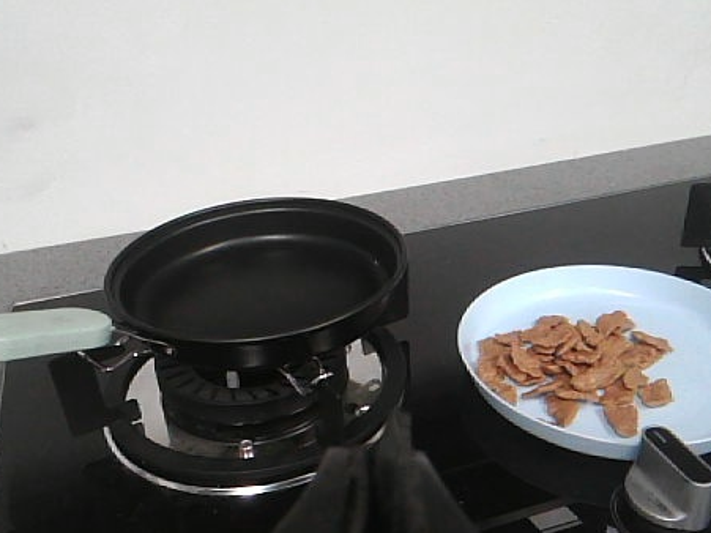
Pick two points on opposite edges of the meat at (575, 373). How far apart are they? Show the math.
Physical size ≈ 9.9 cm
Edges: (476, 373), (647, 373)
Size in pixels = 647 - 476 = 171 px
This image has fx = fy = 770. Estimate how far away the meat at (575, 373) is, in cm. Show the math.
Distance = focal length × physical size / size in pixels = 770 × 9.9 / 171 = 44.6 cm
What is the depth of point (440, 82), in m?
0.694
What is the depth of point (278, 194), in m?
0.700
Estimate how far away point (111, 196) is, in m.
0.651
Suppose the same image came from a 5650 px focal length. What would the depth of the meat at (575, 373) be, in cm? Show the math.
Distance = focal length × physical size / size in pixels = 5650 × 9.9 / 171 = 327.1 cm
